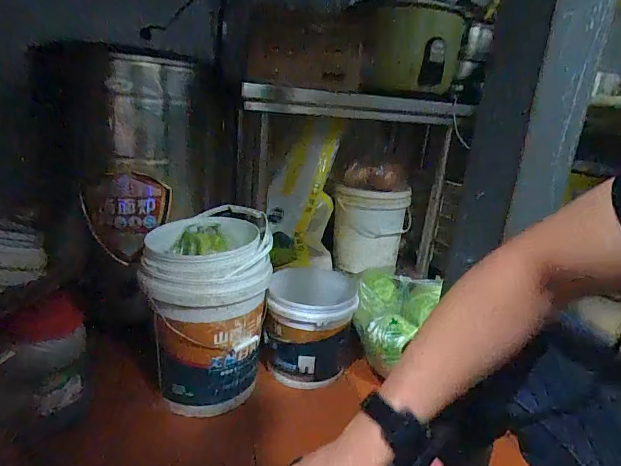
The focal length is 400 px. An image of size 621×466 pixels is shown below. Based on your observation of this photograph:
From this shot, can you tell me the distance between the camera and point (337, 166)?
1.418 meters

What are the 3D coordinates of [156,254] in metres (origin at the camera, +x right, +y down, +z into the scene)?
(-0.336, 0.047, 0.881)

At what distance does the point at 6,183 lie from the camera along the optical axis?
93.1 cm

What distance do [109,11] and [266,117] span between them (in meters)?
0.445

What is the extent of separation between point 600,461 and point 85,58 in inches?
42.81

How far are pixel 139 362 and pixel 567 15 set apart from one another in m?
1.079

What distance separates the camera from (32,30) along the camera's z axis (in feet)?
2.637

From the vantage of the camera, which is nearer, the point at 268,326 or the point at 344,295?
the point at 268,326

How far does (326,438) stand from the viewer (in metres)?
1.079

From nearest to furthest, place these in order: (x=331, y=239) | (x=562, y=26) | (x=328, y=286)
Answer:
(x=562, y=26), (x=328, y=286), (x=331, y=239)

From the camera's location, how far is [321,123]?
1218 millimetres

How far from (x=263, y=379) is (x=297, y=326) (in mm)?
184

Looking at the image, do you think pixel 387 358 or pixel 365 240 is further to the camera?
pixel 365 240

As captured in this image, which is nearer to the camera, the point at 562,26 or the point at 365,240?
the point at 562,26

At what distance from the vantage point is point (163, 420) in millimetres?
977

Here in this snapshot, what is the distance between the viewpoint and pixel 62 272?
1049 millimetres

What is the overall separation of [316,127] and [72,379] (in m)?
0.913

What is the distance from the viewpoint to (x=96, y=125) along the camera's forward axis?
93.4 centimetres

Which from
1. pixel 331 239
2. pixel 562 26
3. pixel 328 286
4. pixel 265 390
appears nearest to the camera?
pixel 562 26

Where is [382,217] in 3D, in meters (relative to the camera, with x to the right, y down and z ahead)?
(0.259, -0.057, 1.454)

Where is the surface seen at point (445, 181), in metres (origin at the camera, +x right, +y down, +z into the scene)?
(0.510, -0.193, 1.519)

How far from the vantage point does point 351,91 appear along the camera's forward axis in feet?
3.799

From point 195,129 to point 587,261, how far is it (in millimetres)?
1033
